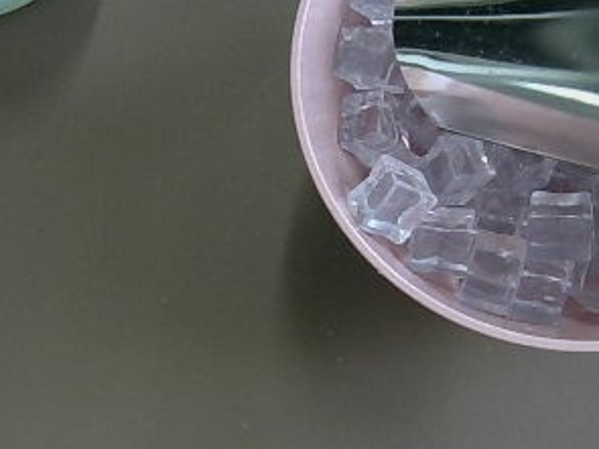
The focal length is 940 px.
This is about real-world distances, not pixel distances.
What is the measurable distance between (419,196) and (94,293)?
161 mm

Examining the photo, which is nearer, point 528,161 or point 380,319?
point 528,161

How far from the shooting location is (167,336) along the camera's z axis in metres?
0.420

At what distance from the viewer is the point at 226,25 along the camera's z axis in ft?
1.483

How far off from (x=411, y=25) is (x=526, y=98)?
0.170ft

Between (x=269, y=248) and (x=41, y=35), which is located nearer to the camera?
(x=269, y=248)

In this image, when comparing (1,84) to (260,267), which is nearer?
(260,267)

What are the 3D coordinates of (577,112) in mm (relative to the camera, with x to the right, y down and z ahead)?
(97, -39, 326)

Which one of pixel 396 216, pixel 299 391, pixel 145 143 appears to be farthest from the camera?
pixel 145 143

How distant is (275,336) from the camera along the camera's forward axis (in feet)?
1.354

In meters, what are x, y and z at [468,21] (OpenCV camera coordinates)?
(0.061, -0.073, 0.342)

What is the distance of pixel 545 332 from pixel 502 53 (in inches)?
3.93

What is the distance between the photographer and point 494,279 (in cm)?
35.4

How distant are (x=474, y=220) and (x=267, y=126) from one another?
4.72 inches

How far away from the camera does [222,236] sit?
427mm

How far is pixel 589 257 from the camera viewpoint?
13.70 inches

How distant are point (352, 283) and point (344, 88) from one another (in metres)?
0.091

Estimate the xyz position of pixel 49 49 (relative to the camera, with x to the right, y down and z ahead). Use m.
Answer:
(-0.116, -0.081, 0.461)

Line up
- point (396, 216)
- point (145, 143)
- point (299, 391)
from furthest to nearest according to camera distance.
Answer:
point (145, 143), point (299, 391), point (396, 216)

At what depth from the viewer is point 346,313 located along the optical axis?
1.346 feet

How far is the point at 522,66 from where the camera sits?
0.331 meters

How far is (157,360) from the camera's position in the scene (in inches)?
16.45

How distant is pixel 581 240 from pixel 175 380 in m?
0.185
